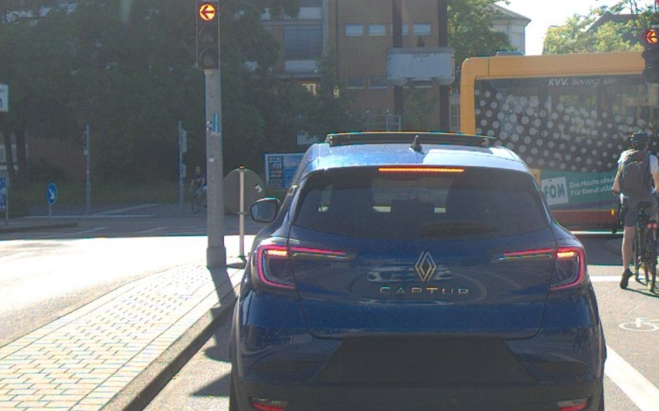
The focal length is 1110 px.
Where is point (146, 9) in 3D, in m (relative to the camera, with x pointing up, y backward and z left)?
(8.48, -50.56, 8.23)

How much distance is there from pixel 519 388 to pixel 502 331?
243 millimetres

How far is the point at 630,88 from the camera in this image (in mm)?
20457

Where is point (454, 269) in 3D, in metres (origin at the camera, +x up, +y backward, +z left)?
(-0.27, -4.83, -0.55)

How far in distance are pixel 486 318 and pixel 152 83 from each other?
1898 inches

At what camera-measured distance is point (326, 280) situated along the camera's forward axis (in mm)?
4889

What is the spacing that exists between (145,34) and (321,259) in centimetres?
4753

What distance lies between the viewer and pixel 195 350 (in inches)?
331

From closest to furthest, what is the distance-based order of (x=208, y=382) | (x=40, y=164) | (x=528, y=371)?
(x=528, y=371)
(x=208, y=382)
(x=40, y=164)

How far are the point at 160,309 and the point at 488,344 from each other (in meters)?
5.82

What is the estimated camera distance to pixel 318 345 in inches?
192

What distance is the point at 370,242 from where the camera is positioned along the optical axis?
4864mm

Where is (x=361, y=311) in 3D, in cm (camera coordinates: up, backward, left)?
(-44, -487, -14)

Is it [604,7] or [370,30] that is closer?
[604,7]

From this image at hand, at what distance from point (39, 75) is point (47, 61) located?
2.39 feet

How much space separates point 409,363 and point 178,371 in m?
3.29

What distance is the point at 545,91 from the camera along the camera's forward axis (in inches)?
845

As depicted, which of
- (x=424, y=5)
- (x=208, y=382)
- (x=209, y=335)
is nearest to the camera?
(x=208, y=382)

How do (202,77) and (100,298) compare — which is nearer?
(100,298)

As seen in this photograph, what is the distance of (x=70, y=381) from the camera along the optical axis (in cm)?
705

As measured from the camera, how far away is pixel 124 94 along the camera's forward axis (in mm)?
51201

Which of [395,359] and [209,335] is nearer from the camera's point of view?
[395,359]

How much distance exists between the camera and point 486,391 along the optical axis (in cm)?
487
